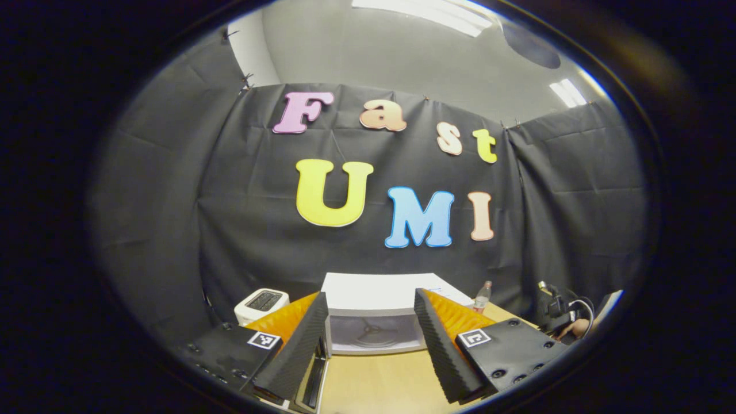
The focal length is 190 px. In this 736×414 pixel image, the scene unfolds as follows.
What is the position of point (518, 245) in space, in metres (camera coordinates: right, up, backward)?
(1.009, -0.257, -0.903)

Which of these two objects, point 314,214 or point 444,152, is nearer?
point 314,214

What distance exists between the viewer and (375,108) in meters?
0.895

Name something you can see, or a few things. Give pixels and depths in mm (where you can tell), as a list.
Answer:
- white toaster (261, 303): 470 mm
- white box-shaped microwave oven (376, 299): 459 mm
- pale wooden bench (374, 382)

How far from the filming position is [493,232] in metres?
0.940

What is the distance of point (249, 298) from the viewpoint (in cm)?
47.2

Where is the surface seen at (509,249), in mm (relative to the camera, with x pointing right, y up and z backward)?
(921, -282, -905)

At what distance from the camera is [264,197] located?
29.52 inches

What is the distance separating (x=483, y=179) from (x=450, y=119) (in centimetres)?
49.4

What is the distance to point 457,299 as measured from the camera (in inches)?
17.21

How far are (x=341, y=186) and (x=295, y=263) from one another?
0.454m

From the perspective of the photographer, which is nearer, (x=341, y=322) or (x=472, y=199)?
(x=341, y=322)

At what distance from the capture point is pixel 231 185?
0.704 m

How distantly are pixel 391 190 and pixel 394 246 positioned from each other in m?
0.311

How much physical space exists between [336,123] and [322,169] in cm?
31.0

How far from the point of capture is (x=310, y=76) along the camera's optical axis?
5.625ft

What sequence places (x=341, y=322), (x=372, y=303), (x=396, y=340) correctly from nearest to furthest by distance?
(x=372, y=303) < (x=396, y=340) < (x=341, y=322)

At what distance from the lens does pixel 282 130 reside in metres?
0.809
